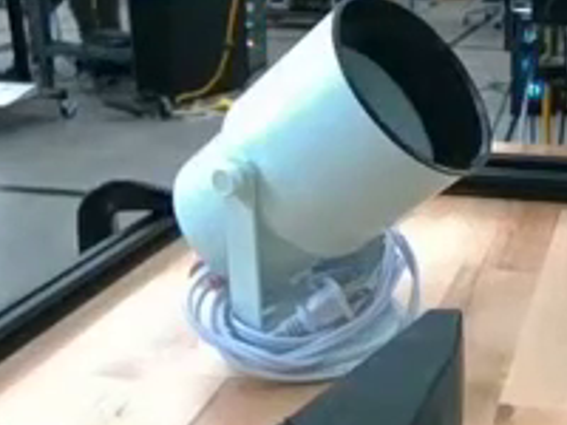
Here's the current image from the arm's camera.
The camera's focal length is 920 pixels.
is the spot at pixel (80, 412) nearer to camera compared to the spot at pixel (103, 18)
Return a boolean.
True

Is the spot at pixel (86, 4) or the spot at pixel (46, 230) the nearer one?
The spot at pixel (46, 230).

Estimate, in the real 3D scene, the distance from the spot at pixel (103, 18) to the spot at pixel (52, 185). Give it in m.
1.19m.

Between the spot at pixel (106, 21) and the spot at pixel (46, 230), what's the distance (m)?
1.49m.

Which has more distance from the camera: the spot at pixel (106, 21) or the spot at pixel (52, 185)?
The spot at pixel (106, 21).

From this vantage point, how far off is the spot at pixel (554, 381) (m)?
0.38m.

What's the length of the vector from the spot at pixel (86, 4) to the spot at pixel (80, 412) (m)?
3.57m.

